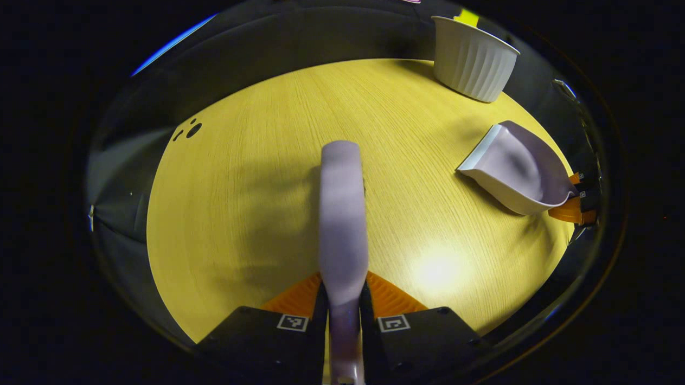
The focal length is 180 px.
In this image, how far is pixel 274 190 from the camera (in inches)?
7.66

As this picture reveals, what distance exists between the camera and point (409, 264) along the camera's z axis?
14.9 centimetres

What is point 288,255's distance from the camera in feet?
0.533

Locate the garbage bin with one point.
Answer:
(472,56)

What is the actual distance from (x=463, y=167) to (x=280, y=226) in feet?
0.780

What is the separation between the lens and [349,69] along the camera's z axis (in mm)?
308

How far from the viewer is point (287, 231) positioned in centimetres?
17.3

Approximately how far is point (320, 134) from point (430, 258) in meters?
0.217

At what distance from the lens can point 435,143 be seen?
0.201m

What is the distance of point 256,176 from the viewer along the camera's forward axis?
0.206 m

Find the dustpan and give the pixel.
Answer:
[515,170]

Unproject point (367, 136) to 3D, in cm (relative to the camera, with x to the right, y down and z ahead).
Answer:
(3.3, -8.2, 21.4)

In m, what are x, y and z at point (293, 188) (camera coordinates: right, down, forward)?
(-0.056, -0.005, 0.193)

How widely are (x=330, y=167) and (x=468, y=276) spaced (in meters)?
0.196

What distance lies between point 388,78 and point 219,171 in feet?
1.217

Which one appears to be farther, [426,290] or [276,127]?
[276,127]

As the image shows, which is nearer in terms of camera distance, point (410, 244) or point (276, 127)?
point (410, 244)

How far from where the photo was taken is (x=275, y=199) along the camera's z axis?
0.189 meters

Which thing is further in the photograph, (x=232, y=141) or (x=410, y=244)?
(x=232, y=141)

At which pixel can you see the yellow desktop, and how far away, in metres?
[238,203], 0.192 metres

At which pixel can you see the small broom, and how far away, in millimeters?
[343,213], 118 millimeters
